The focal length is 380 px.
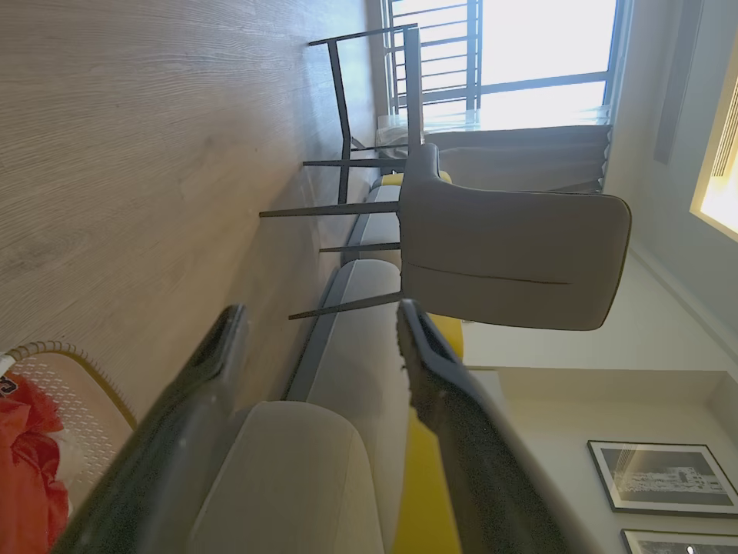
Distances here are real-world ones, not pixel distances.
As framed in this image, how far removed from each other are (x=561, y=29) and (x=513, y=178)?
4.447ft

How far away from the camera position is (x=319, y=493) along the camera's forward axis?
2.029 ft

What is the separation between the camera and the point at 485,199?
1.001 meters

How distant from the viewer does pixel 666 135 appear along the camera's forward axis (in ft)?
10.706

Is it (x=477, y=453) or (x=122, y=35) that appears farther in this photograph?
(x=122, y=35)

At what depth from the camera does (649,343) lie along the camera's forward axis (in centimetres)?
291.6

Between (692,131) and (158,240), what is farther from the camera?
(692,131)

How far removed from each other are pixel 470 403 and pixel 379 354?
1.273m

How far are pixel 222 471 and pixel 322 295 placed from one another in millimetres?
1110

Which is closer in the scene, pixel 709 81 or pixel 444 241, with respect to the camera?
pixel 444 241

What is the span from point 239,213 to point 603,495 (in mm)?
2705

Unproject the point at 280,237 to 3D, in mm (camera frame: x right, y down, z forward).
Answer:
(-297, -134, 1228)

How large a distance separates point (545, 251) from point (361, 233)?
4.407 ft

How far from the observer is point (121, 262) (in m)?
0.572

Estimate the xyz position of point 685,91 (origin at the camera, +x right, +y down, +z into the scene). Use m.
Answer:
(2.450, -1.434, 2.987)

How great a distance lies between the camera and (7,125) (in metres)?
0.395

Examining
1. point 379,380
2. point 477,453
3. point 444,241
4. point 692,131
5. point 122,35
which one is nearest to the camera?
point 477,453

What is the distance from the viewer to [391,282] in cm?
175.3

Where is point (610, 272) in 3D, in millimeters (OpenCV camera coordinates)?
(593, -12, 979)

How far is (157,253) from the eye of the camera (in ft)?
2.141

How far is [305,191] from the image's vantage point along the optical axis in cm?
149.9

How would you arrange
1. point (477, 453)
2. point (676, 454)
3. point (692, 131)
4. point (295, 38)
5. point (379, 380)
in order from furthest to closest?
point (692, 131) → point (676, 454) → point (295, 38) → point (379, 380) → point (477, 453)

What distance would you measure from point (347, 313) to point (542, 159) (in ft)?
9.903
